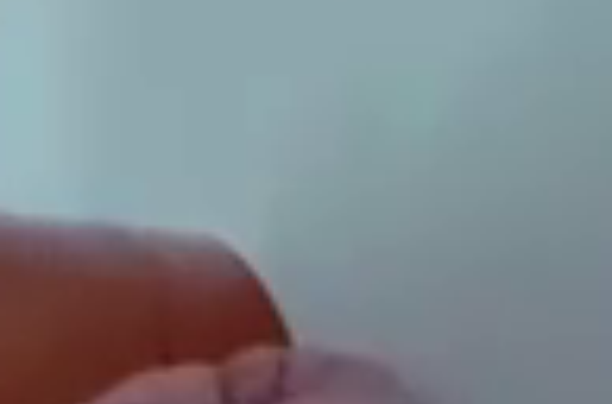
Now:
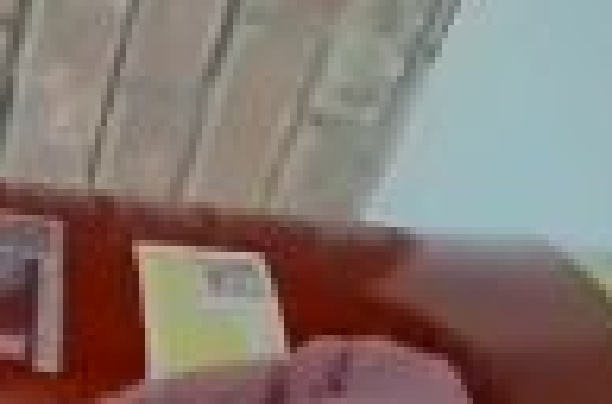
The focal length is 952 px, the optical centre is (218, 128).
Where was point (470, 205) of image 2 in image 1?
out of view
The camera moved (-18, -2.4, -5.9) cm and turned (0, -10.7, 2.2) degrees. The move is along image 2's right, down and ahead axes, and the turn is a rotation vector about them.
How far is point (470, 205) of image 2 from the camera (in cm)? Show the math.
Match in image 1: out of view, so can't triangulate
Depth ≈ 51.5 cm
